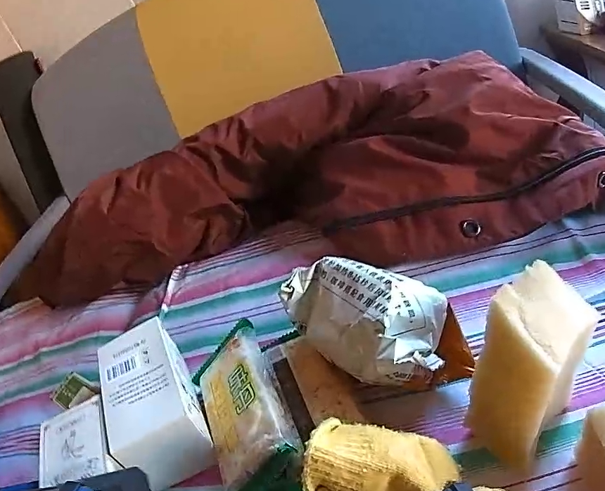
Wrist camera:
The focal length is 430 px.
Operator: farther from camera: the surface at (542, 76) than the surface at (306, 119)? Yes or no?
Robot: yes
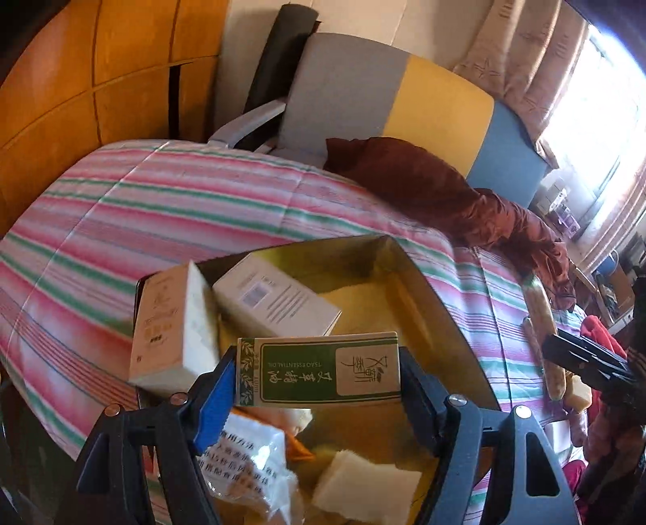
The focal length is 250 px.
Operator: farther from camera: the surface at (367, 290) than the surface at (485, 186)? Yes or no?
Robot: no
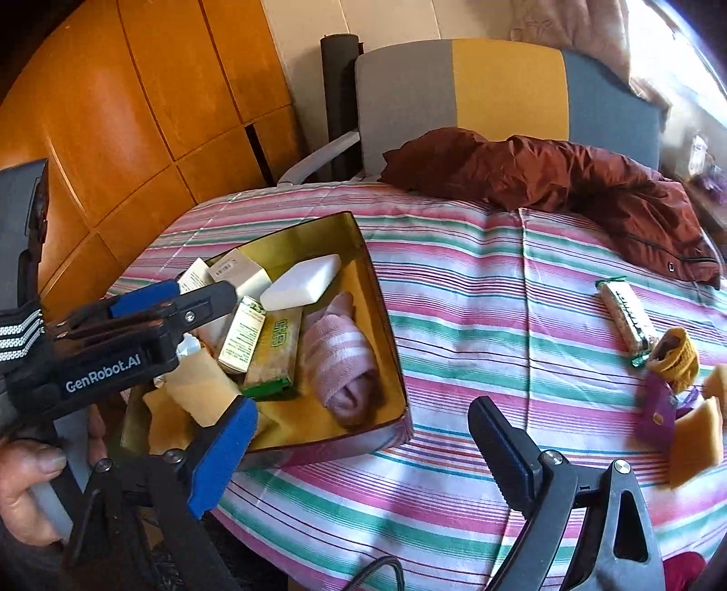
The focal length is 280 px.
Operator: farther from camera: the surface at (320, 274) than the surface at (440, 115)? Yes or no?
Robot: no
